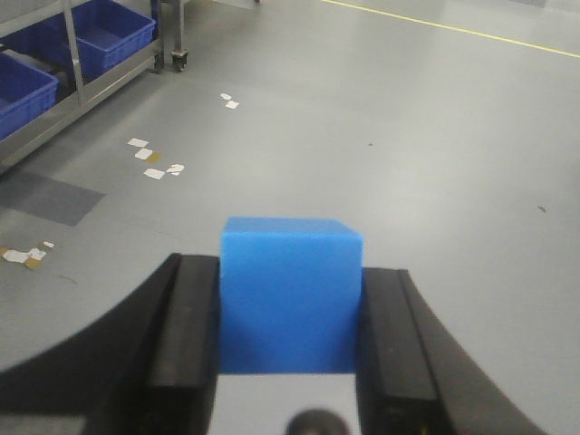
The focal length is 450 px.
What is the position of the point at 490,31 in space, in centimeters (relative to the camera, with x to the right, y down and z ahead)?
(163.8, -129.0, 351.9)

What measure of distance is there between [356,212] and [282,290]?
1.520 meters

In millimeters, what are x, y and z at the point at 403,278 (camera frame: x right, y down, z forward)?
(31, 21, 114)

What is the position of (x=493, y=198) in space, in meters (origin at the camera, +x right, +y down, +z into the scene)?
(0.835, 0.006, 1.769)

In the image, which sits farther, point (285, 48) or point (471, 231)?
point (285, 48)

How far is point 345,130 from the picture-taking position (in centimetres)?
205.1

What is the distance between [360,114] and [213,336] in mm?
2174

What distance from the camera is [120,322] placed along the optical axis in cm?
8.8

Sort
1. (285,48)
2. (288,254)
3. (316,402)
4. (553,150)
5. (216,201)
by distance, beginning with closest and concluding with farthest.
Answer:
(288,254) < (316,402) < (216,201) < (553,150) < (285,48)

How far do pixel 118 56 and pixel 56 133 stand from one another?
1.457ft

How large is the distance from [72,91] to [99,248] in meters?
0.747

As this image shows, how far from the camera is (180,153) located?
175.9 cm

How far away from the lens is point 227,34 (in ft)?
9.220

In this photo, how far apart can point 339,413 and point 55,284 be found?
810 mm

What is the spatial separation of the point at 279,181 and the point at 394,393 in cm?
161.4

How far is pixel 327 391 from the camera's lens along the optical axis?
107.7 centimetres

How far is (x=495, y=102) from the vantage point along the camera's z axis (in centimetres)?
247.4

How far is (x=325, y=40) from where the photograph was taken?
2.942 metres

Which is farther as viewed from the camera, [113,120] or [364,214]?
[113,120]

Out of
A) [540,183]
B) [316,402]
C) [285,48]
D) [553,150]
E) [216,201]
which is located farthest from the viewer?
[285,48]

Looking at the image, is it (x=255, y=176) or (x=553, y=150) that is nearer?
(x=255, y=176)

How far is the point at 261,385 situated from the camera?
42.19 inches

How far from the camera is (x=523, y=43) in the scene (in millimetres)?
3386
